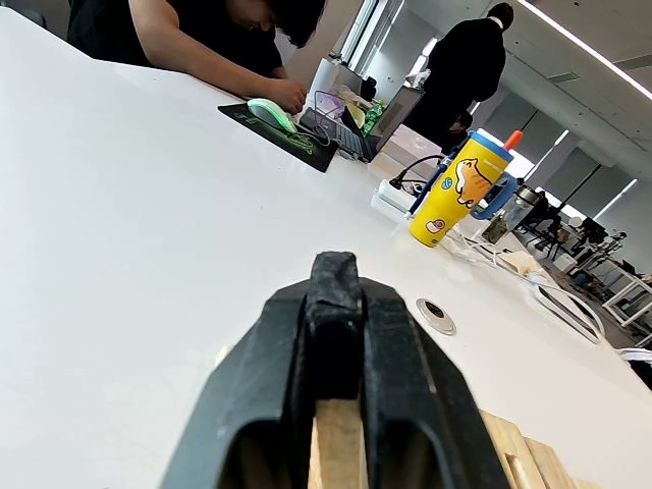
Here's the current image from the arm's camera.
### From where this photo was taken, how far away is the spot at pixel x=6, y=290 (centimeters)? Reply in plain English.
I'd estimate 15.7 cm.

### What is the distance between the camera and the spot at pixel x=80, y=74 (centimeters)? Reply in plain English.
39.8 cm.

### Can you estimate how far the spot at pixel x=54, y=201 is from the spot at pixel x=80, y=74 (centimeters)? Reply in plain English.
Approximately 30.1 cm.

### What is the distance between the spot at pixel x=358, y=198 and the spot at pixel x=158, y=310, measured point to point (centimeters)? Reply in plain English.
Straight line: 48.5 cm.

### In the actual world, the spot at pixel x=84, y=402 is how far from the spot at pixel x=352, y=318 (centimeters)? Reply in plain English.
~14.5 cm

